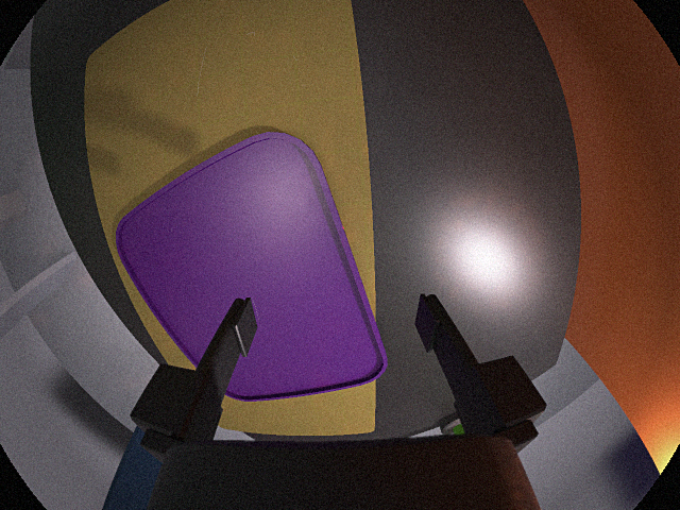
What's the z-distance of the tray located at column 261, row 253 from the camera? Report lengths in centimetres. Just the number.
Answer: 21.3
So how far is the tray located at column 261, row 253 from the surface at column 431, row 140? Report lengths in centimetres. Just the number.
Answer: 18.0
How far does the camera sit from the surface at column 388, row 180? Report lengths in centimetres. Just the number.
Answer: 19.3
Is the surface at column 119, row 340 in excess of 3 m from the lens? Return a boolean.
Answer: false
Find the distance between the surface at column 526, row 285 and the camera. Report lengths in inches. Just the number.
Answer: 9.6
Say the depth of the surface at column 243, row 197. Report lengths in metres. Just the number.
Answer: 0.191
